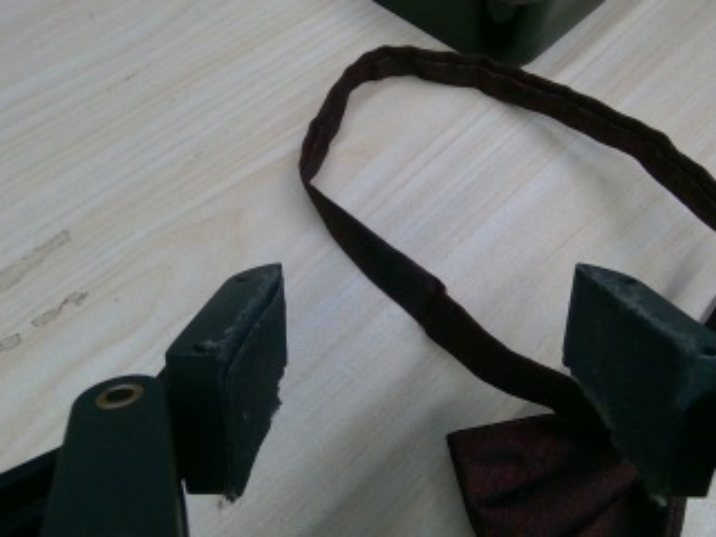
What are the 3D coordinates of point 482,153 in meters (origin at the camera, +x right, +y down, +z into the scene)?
(0.047, -0.043, 0.179)

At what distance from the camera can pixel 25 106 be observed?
209mm

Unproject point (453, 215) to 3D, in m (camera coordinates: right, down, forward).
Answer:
(0.033, -0.018, 0.168)

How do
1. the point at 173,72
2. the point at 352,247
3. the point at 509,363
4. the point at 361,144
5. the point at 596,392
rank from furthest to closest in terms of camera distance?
1. the point at 173,72
2. the point at 361,144
3. the point at 352,247
4. the point at 509,363
5. the point at 596,392

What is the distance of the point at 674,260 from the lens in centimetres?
15.3

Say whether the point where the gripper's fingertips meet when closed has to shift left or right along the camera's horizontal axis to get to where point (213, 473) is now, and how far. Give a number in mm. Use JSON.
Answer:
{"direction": "left", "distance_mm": 37}

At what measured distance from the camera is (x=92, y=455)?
0.192ft

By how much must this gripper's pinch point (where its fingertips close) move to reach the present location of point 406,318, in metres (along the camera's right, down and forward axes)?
(-0.001, 0.008, 0.039)

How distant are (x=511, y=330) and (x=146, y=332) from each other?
114mm

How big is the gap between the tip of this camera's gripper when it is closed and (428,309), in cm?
3.7

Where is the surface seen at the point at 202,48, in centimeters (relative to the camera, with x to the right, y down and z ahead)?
(-6.8, -9.7, 21.8)

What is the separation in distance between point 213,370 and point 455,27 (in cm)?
18.0

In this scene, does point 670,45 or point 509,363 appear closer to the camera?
point 509,363

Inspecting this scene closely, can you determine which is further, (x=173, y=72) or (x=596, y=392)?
(x=173, y=72)

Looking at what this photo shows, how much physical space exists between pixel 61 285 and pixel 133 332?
0.033 m

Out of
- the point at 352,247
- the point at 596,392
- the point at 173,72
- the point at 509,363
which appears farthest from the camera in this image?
the point at 173,72

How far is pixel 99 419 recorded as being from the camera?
0.065m

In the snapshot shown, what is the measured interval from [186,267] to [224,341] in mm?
101

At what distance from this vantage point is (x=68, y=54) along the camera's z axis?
0.223 metres

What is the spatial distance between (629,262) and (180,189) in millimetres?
159

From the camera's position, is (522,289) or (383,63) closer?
(522,289)

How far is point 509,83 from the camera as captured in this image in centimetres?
18.8

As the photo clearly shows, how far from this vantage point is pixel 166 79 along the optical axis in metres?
0.211

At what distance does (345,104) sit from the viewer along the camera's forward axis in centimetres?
19.3

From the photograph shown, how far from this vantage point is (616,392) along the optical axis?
3.20 inches

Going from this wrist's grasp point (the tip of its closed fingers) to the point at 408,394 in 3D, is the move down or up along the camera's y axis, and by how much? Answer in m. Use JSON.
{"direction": "down", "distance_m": 0.029}

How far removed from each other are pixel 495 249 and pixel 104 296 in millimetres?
130
